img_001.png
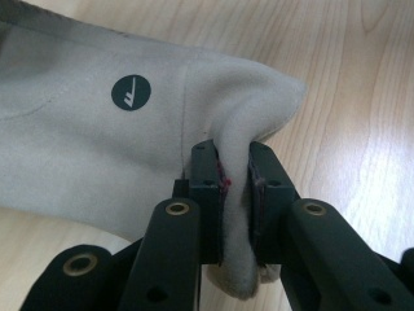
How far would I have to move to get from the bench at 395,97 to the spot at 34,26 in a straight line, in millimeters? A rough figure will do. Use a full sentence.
Going straight from the bench at 395,97 to the spot at 34,26 covers 209 mm.

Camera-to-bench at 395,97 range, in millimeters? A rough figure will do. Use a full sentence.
The z-distance from the camera to the bench at 395,97 is 156 mm.

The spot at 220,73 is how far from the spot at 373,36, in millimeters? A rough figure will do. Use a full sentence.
In the real scene, the spot at 373,36 and the spot at 220,73 are separated by 111 mm, point to point.

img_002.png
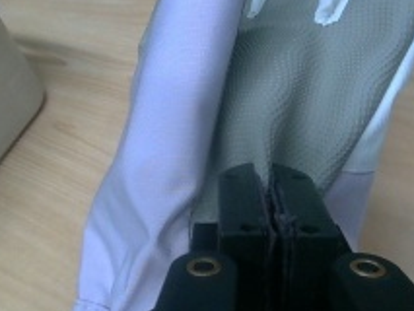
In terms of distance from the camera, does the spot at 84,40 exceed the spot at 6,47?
yep

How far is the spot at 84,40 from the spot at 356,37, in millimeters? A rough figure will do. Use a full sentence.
The distance of the spot at 84,40 from the spot at 356,37 is about 275 mm.

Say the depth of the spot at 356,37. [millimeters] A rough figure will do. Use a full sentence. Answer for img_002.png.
The spot at 356,37 lies at roughly 130 mm from the camera.

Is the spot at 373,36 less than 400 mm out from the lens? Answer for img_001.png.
yep

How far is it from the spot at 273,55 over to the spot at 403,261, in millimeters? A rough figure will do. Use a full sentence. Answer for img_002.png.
A straight line from the spot at 273,55 to the spot at 403,261 would be 123 mm long.

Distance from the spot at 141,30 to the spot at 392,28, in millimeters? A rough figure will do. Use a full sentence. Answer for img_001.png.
Measured in 3D, the distance from the spot at 392,28 to the spot at 141,30 is 164 mm.

